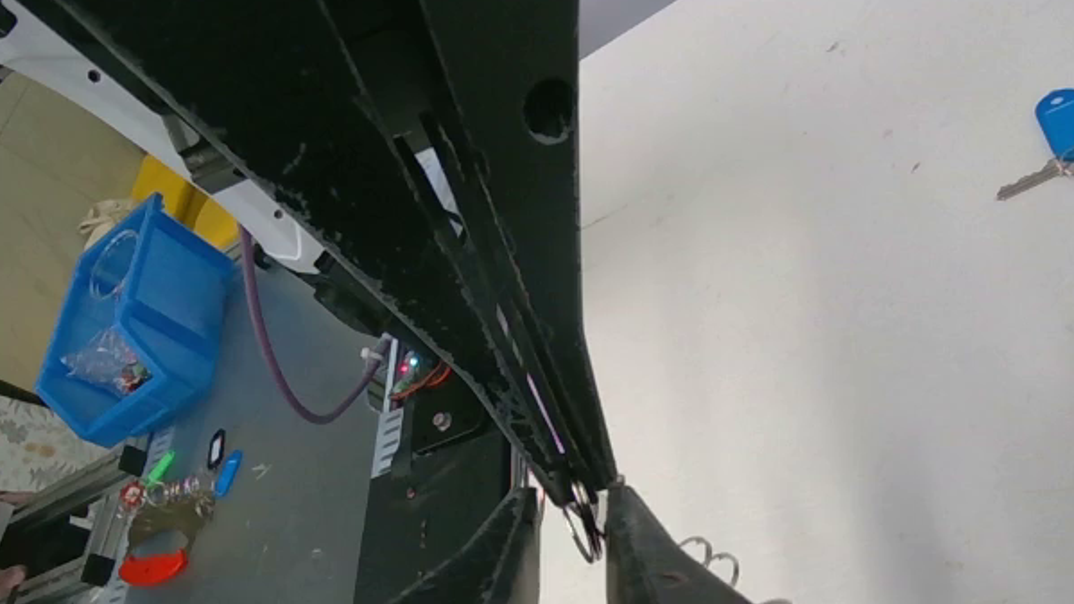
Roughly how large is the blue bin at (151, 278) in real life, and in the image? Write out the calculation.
True size ≈ 26.0 cm
Opposite edges: (102, 445), (178, 223)
Apparent size = √((178 - 102)² + (445 - 223)²) = 235 px
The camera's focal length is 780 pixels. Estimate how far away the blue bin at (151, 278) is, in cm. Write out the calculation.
Depth = focal length × true size / apparent size = 780 × 26.0 / 235 = 86.3 cm
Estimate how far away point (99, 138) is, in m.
2.90
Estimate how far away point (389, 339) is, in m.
0.65
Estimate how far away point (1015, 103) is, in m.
0.41
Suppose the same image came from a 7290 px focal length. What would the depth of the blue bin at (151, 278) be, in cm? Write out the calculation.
Depth = focal length × true size / apparent size = 7290 × 26.0 / 235 = 806.6 cm
